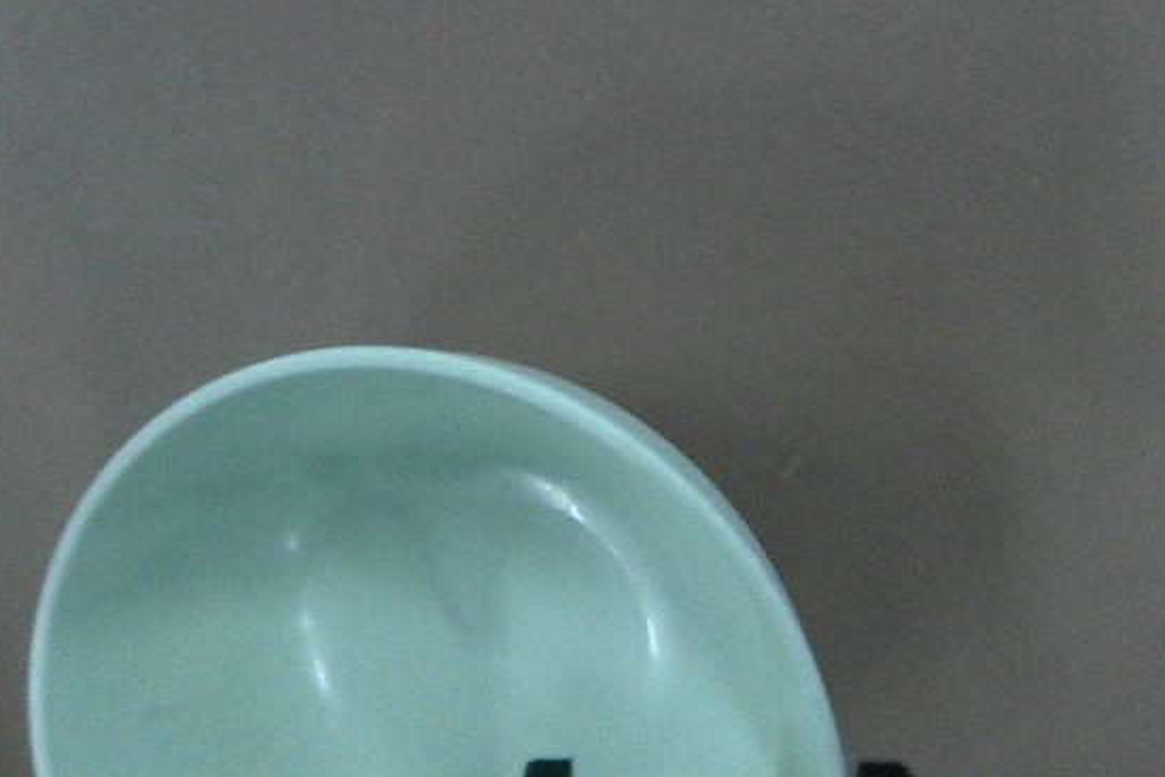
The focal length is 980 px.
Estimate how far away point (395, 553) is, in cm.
19.0
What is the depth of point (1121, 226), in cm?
17.0
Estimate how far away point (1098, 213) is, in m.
0.17
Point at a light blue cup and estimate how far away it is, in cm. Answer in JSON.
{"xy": [368, 572], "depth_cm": 19.1}
